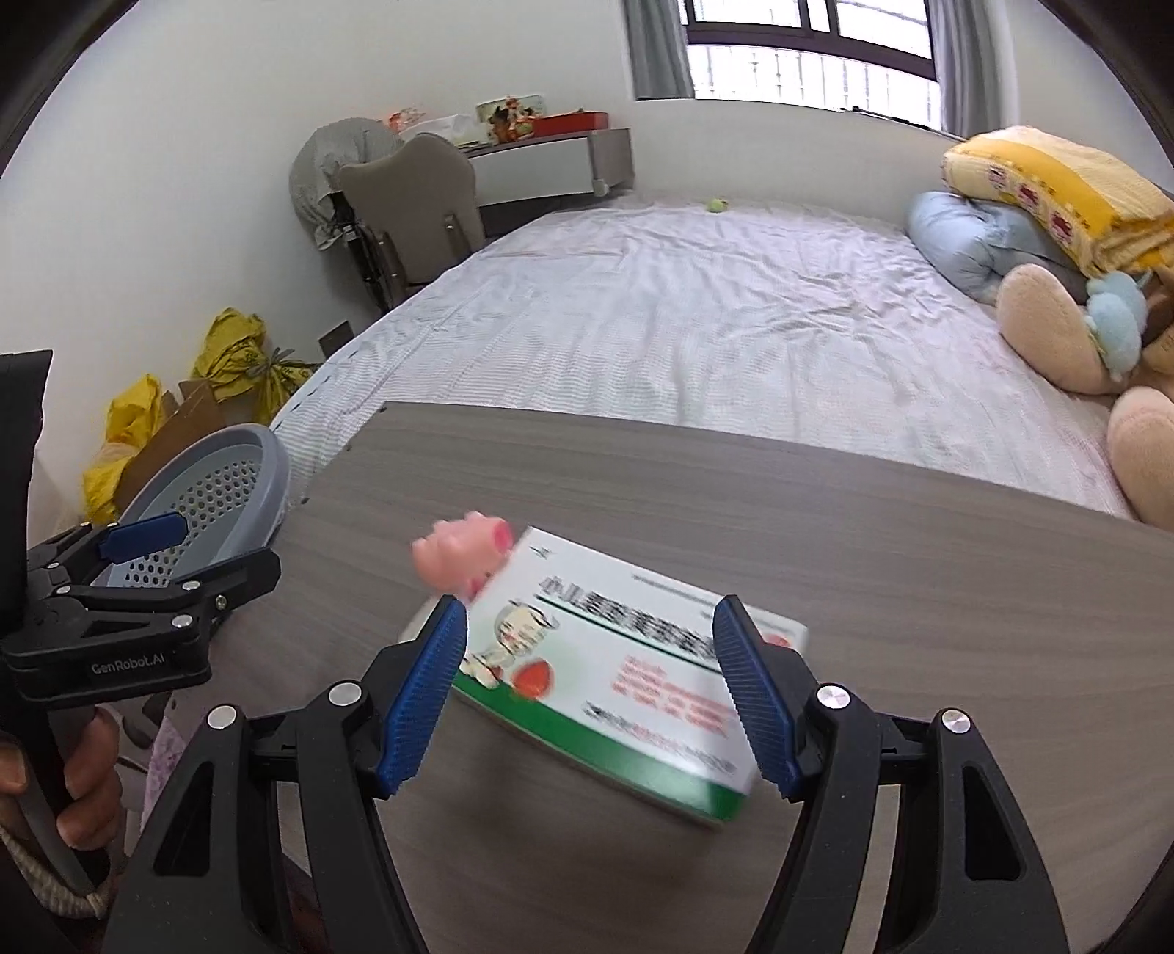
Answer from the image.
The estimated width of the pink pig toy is 42 mm.
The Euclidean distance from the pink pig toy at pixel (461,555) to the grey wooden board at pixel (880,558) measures 202 mm.
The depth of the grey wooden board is 195 mm.
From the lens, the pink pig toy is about 177 mm away.
